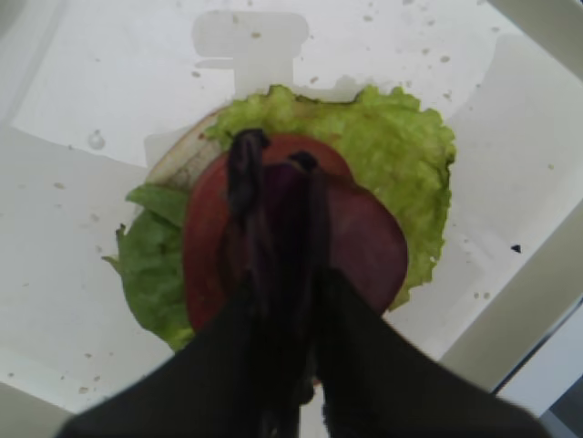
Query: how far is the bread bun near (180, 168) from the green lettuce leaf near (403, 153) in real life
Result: 76 millimetres
